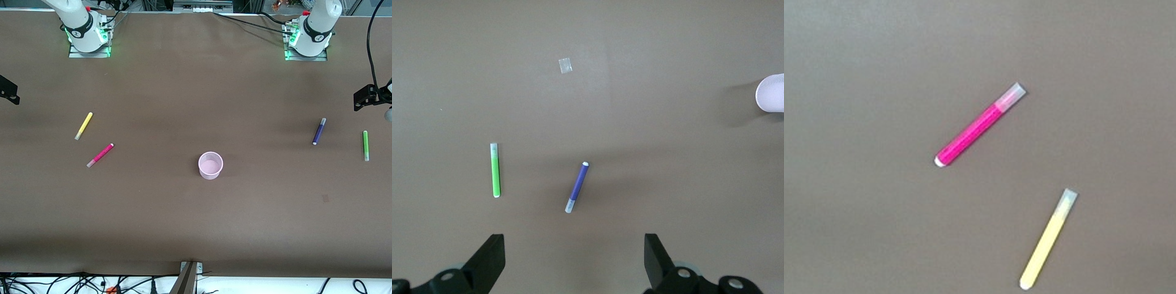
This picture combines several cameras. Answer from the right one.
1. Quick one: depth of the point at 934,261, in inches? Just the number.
24.9
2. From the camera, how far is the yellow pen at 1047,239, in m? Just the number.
0.600
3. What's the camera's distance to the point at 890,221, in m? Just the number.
0.635
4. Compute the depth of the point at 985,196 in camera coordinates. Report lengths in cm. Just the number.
60.9
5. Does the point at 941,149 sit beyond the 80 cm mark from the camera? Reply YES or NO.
NO
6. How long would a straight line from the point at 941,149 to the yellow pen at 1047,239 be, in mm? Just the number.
164
